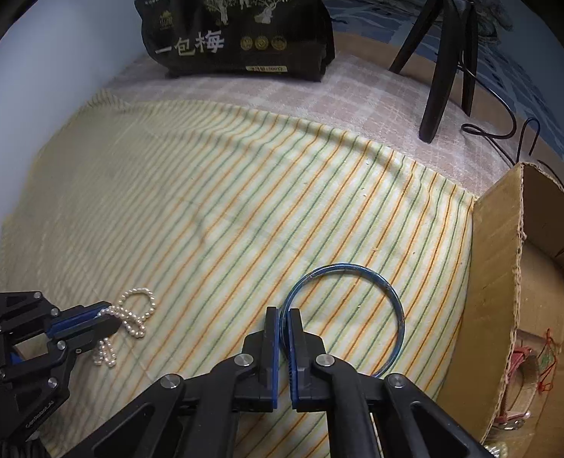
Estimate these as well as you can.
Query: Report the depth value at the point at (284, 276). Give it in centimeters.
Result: Somewhere near 13.0 cm.
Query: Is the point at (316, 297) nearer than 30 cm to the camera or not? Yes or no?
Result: Yes
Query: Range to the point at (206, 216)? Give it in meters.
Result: I'd estimate 0.151 m.
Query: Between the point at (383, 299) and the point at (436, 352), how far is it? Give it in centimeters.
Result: Close to 4.9 cm.
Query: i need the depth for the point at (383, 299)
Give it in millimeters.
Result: Estimated at 118 mm.
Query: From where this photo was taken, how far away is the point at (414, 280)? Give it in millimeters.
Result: Around 120 mm.
